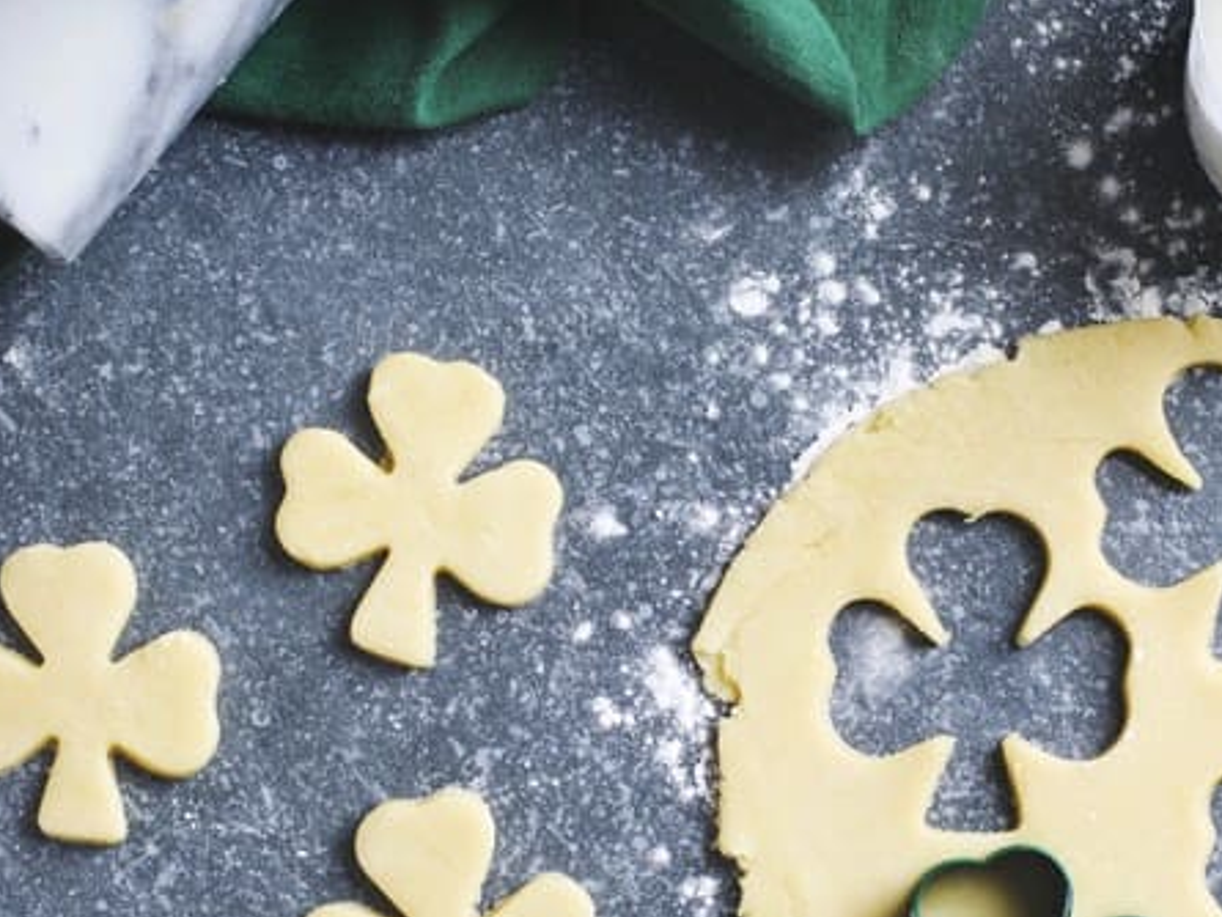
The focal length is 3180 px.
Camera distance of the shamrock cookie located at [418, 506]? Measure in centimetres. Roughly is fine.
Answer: The shamrock cookie located at [418, 506] sits about 71 centimetres away.
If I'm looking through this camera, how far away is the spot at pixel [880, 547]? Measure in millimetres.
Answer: It's about 711 millimetres away.
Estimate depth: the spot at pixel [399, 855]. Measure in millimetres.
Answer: Somewhere near 704 millimetres.
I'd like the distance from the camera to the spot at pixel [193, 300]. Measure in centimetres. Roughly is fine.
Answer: Close to 72 centimetres.
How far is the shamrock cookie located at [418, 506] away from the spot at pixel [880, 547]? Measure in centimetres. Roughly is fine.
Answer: Straight line: 10 centimetres.
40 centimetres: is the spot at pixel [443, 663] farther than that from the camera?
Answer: yes
